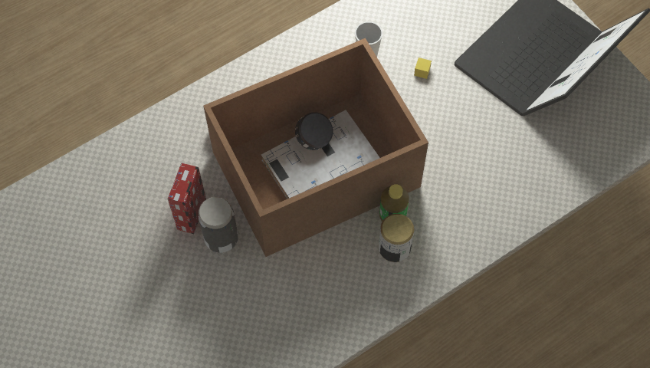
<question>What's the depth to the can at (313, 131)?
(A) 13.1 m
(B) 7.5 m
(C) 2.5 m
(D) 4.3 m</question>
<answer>C</answer>
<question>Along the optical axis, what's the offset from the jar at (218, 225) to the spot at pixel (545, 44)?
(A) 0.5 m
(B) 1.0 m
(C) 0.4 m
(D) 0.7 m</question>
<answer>C</answer>
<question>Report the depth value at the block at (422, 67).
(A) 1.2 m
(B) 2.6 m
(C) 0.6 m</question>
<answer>B</answer>
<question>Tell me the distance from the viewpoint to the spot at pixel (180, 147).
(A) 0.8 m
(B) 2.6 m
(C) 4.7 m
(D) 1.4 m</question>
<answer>B</answer>
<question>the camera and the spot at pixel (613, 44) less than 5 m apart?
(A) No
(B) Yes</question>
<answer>B</answer>
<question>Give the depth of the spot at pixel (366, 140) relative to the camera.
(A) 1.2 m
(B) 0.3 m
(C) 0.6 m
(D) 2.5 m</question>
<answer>D</answer>
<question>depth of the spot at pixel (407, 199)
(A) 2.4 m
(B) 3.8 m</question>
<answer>A</answer>
